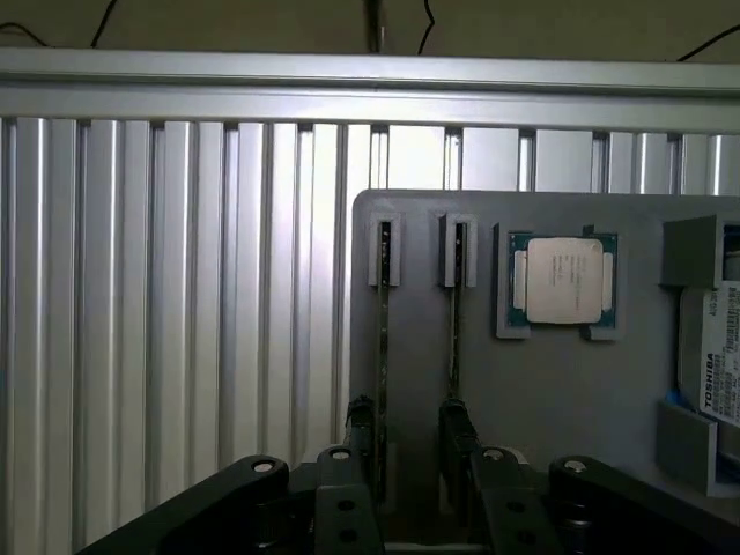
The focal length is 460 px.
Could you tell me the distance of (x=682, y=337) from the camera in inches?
8.88

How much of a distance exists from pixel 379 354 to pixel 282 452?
7.6cm

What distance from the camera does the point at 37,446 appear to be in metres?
0.245

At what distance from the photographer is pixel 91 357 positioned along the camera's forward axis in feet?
0.802

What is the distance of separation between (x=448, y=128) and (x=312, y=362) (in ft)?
0.475

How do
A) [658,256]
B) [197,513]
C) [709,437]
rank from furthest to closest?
[658,256] → [709,437] → [197,513]

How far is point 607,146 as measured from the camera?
244 mm

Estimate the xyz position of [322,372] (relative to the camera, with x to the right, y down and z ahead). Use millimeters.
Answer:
(-25, 48, 244)

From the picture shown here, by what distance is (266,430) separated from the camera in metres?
0.245

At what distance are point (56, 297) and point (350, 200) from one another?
0.553 ft

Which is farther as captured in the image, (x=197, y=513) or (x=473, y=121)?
(x=473, y=121)

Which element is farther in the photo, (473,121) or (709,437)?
(473,121)

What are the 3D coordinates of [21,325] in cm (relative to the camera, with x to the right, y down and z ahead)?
(-18.9, 2.3, 24.5)

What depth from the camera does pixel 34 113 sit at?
245 mm

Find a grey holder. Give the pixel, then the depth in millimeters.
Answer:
(555, 405), 237 millimeters

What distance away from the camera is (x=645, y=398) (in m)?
0.236

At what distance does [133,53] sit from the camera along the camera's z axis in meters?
0.242

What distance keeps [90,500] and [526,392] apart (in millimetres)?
241
